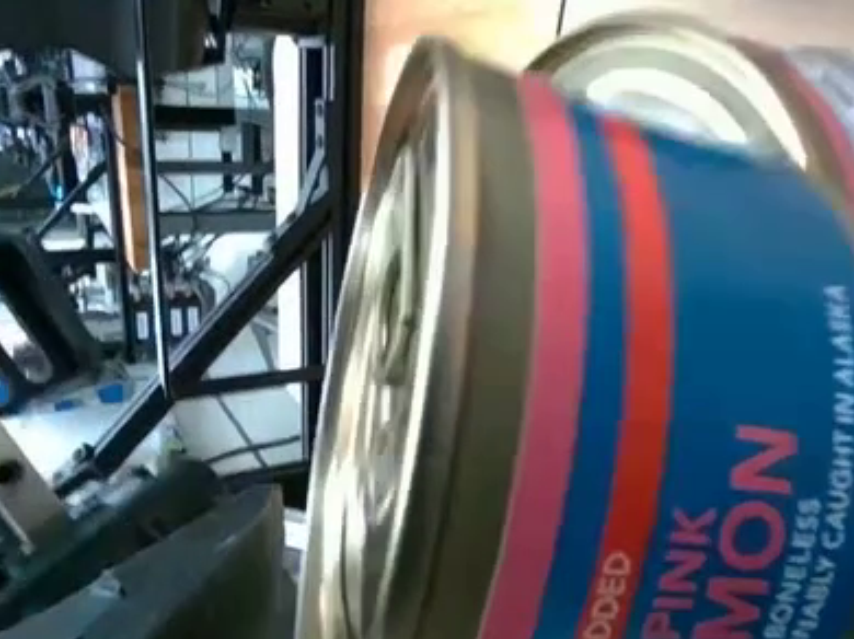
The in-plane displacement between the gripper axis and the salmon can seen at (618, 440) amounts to 6 mm to the right and 32 mm up.
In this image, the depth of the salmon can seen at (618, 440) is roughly 58 mm.
